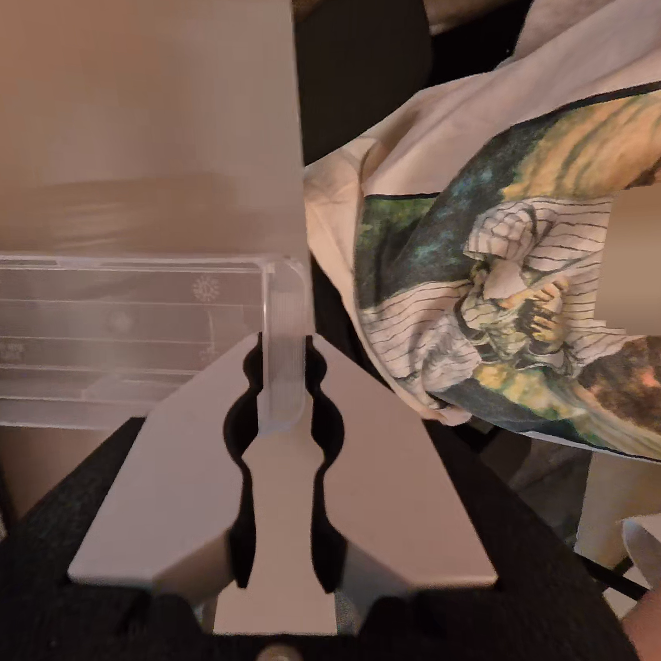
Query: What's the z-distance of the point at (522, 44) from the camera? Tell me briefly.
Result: The estimated depth of the point at (522, 44) from the camera is 0.424 m.
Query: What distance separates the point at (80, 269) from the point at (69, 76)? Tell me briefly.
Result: The point at (80, 269) and the point at (69, 76) are 0.144 m apart.
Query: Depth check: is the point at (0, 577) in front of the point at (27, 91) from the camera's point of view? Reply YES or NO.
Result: YES.
